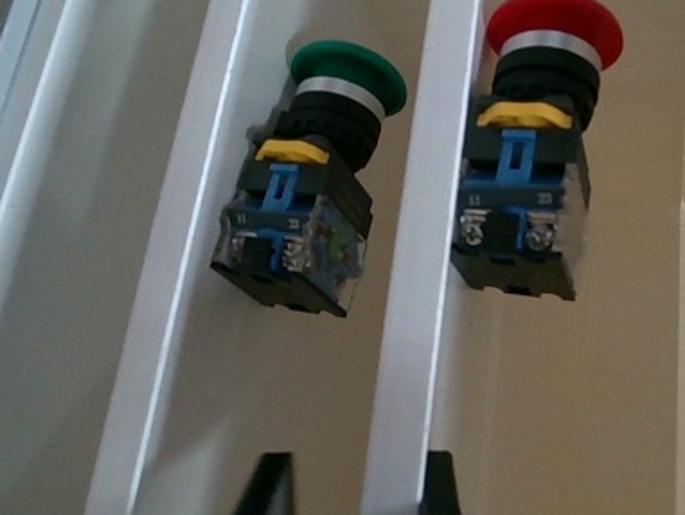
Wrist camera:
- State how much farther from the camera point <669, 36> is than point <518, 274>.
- 6.3 cm
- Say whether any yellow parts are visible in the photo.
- Yes, there are yellow parts in the photo.
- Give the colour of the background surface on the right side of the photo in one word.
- Beige
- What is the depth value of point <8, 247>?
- 20.7 cm
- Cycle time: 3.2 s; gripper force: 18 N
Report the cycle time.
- The cycle time is 3.2 s.
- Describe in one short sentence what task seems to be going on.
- A gripper seems to be picking or sorting push-button switches kept between white dividers.
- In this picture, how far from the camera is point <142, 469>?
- 16.6 cm
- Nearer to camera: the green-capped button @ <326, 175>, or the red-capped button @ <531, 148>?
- the red-capped button
